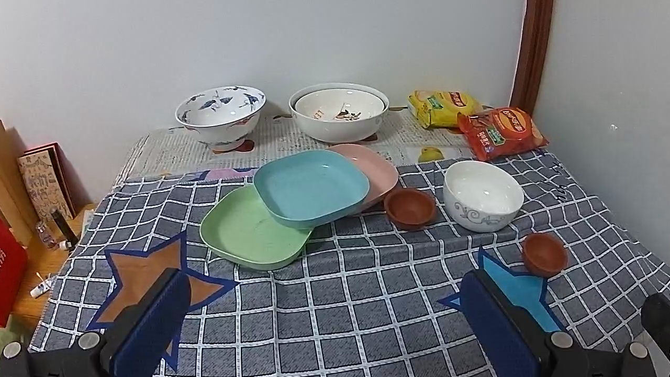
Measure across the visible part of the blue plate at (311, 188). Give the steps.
Actual span ≈ 14.2 cm
Edges: (264, 203), (362, 171)
Span in the image = √((362 - 264)² + (203 - 171)²) = 103 px
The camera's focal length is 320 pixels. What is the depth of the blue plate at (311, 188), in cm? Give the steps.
Depth = focal length × actual span / span in the image = 320 × 14.2 / 103 = 44.1 cm
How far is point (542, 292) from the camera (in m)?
0.326
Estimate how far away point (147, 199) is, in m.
0.476
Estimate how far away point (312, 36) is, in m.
0.642
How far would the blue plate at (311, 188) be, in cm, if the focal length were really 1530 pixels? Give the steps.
Depth = focal length × actual span / span in the image = 1530 × 14.2 / 103 = 210.9 cm
